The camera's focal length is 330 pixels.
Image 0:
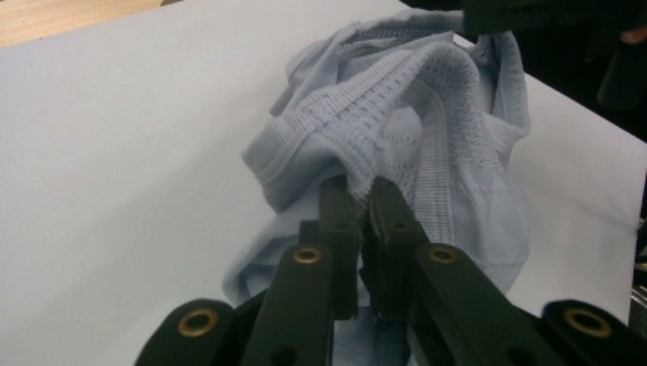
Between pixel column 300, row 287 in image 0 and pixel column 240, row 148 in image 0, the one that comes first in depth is pixel column 300, row 287 in image 0.
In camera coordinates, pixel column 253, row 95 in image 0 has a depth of 0.296 metres.
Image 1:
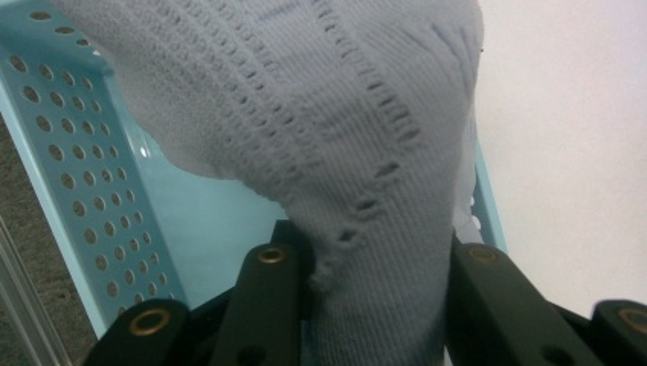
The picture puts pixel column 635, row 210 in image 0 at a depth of 0.331 metres.
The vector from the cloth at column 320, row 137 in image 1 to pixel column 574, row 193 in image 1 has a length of 0.294 metres.
